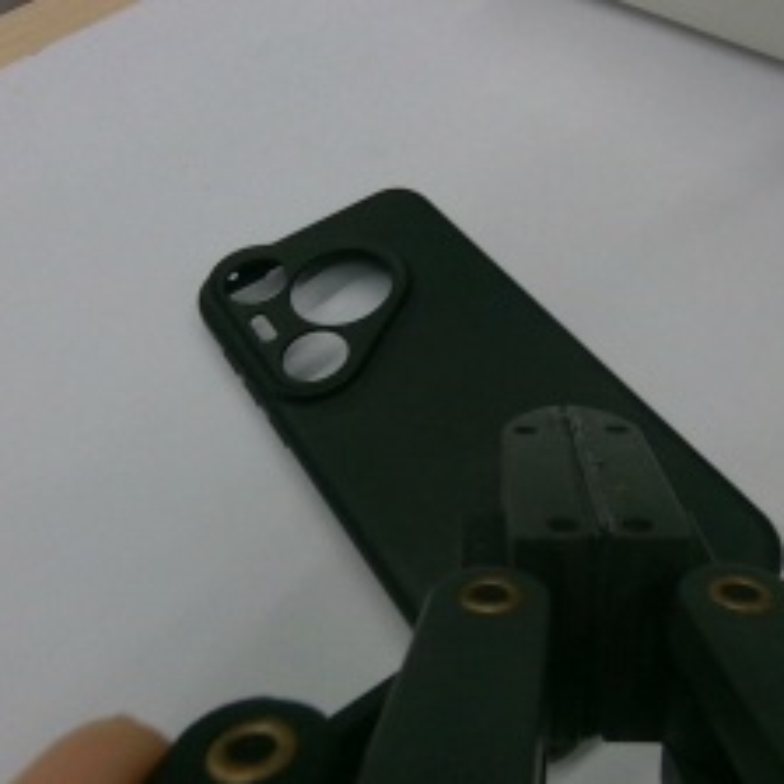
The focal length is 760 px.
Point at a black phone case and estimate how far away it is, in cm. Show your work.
Pixel: (463, 358)
Opposite edges: (365, 558), (573, 336)
Span in the image = sqrt((573 - 365)^2 + (558 - 336)^2) = 304 px
Actual span ≈ 7.9 cm
Depth = focal length * actual span / span in the image = 760 * 7.9 / 304 = 19.8 cm
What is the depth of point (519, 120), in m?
0.276
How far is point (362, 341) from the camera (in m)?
0.204
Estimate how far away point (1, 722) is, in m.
0.162
